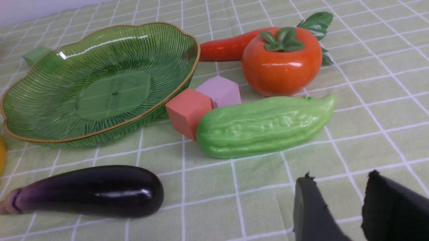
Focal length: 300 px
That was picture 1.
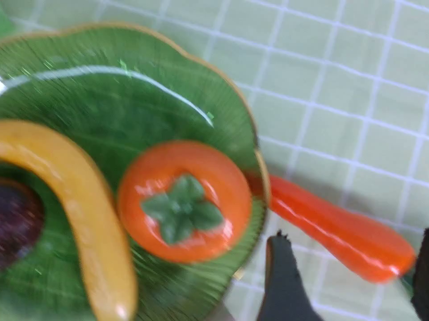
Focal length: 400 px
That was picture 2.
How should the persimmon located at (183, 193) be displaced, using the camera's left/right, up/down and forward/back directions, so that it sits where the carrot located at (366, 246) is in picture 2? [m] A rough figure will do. right by 0.12; down by 0.04; forward by 0.03
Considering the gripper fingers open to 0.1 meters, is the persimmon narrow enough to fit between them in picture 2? yes
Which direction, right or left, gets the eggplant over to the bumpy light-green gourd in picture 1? right
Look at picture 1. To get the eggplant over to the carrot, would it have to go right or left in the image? right
